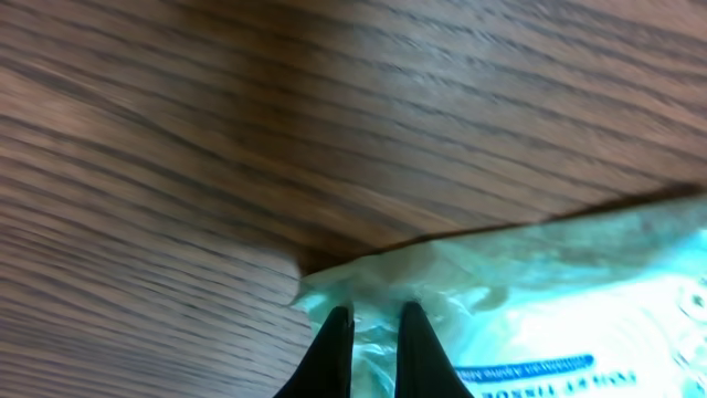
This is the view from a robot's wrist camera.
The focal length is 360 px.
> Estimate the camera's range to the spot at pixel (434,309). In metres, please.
0.105 metres
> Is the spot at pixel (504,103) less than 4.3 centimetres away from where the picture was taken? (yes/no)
no
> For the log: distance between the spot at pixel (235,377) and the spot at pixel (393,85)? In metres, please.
0.101 metres
